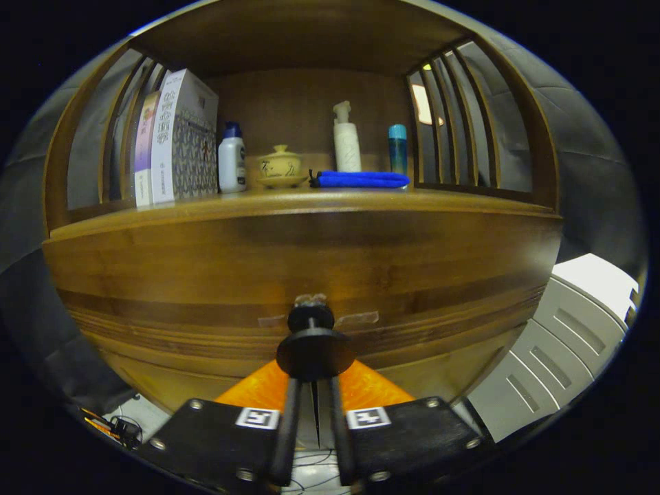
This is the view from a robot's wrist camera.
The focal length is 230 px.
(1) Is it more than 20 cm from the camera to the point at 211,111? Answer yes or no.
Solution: yes
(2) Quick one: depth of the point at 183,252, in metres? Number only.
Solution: 0.105
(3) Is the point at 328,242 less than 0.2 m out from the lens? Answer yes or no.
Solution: yes
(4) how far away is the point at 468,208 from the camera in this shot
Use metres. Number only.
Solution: 0.122
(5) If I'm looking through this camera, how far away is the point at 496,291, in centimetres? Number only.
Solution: 15.1
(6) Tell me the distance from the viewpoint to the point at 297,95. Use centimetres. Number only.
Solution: 38.1
